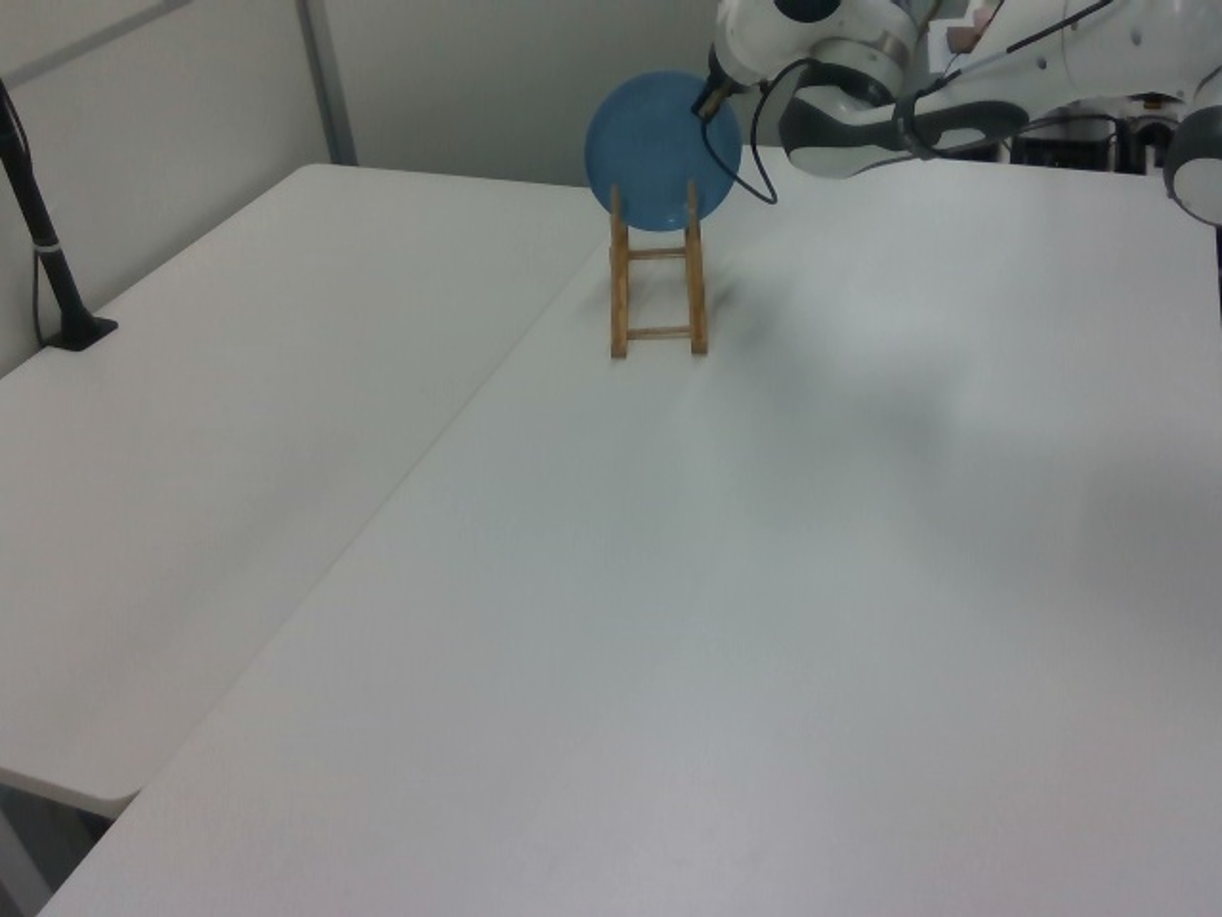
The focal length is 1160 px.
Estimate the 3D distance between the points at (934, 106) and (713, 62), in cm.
32.4
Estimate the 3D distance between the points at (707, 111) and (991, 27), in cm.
41.0
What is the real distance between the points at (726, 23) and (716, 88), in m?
0.118
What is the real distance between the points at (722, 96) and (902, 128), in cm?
31.1
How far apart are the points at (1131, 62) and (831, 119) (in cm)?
28.7
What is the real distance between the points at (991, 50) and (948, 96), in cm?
5.3
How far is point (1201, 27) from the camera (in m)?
0.871
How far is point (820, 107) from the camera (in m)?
1.125
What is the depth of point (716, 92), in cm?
131.6
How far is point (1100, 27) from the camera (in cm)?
91.0
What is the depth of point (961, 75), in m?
1.010
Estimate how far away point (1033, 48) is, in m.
0.954
